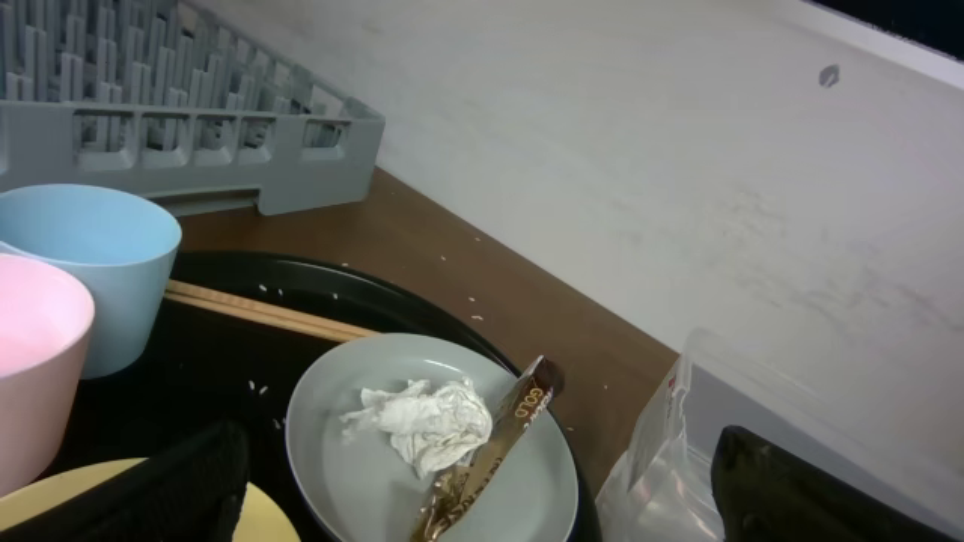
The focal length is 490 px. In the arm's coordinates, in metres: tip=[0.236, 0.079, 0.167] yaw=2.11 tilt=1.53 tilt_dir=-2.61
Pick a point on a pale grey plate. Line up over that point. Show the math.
Pale grey plate: pixel (363, 490)
Where the gripper would land: below the image
Error right in the image ≈ 0.003 m
Error up in the image ≈ 0.120 m
Image right, in the arm's axes = (cos(yaw), sin(yaw)) = (cos(2.11), sin(2.11)) = (-0.513, 0.858)
Image up, in the arm's axes = (-sin(yaw), cos(yaw)) = (-0.858, -0.513)
Move = error right · image right + error up · image up = 0.003 · (-0.513, 0.858) + 0.120 · (-0.858, -0.513) = (-0.104, -0.059) m
Goal = tip + move = (0.236, 0.079) + (-0.104, -0.059) = (0.132, 0.020) m
Distance to move = √((-0.104)² + (-0.059)²) = 0.120 m
Lined up before moving (within 0.02 m)? 0.120 ≥ 0.02, so no
